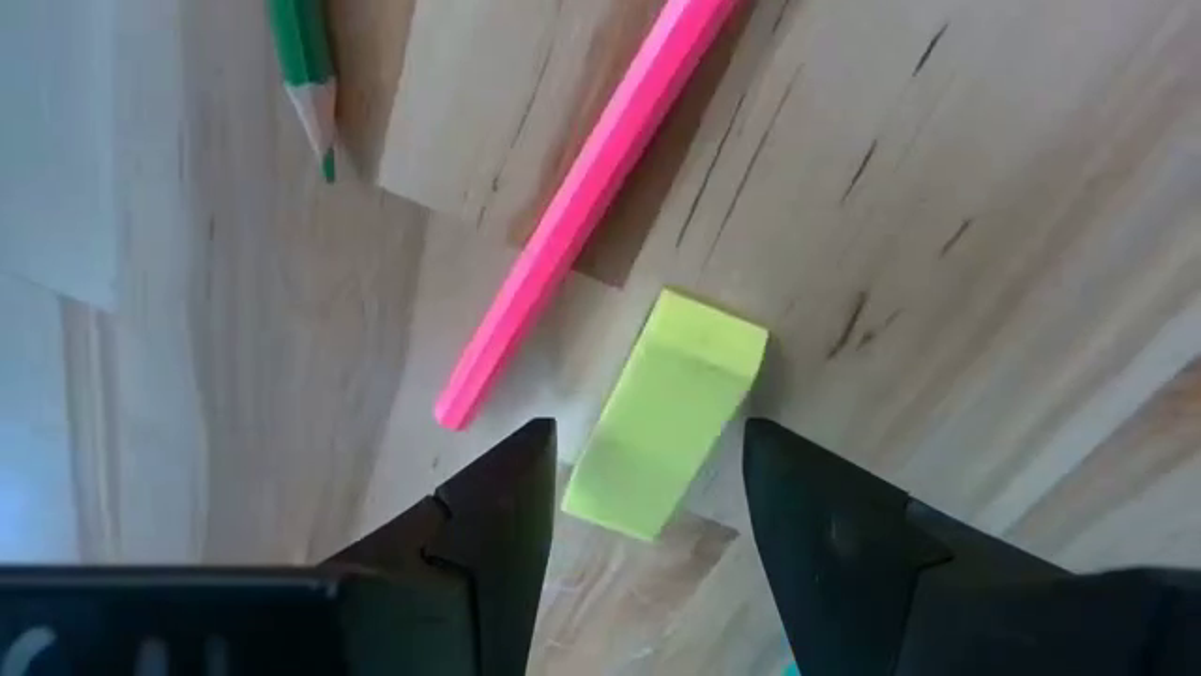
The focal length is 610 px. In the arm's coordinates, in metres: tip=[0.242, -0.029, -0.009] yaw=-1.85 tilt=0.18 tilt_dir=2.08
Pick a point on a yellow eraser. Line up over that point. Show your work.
Yellow eraser: pixel (665, 414)
Where the gripper would land: (661, 446)
Gap right in the picture: about 0.000 m
Gap up in the picture: about 0.006 m
Picture right, in the arm's axes = (cos(yaw), sin(yaw)) = (cos(-1.85), sin(-1.85)) = (-0.276, -0.961)
Picture up, in the arm's axes = (-sin(yaw), cos(yaw)) = (0.961, -0.276)
Move = gap right * picture right + gap up * picture up = 0.000 * (-0.276, -0.961) + 0.006 * (0.961, -0.276) = (0.006, -0.002) m
New position = tip + move = (0.242, -0.029) + (0.006, -0.002) = (0.248, -0.031) m
Distance to move = sqrt(0.006^2 + (-0.002)^2) = 0.006 m
Already lined up (within 0.02 m)? 0.006 < 0.02, so yes
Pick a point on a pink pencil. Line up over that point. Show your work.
Pink pencil: pixel (584, 198)
Where the gripper would land: (661, 446)
Gap right in the picture: about -0.013 m
Gap up in the picture: about 0.044 m
Picture right, in the arm's axes = (cos(yaw), sin(yaw)) = (cos(-1.85), sin(-1.85)) = (-0.276, -0.961)
Picture up, in the arm's axes = (-sin(yaw), cos(yaw)) = (0.961, -0.276)
Move = gap right * picture right + gap up * picture up = -0.013 * (-0.276, -0.961) + 0.044 * (0.961, -0.276) = (0.046, 0.000) m
New position = tip + move = (0.242, -0.029) + (0.046, 0.000) = (0.288, -0.029) m
Distance to move = sqrt(0.046^2 + 0.000^2) = 0.046 m
Already lined up (within 0.02 m)? 0.046 >= 0.02, so no
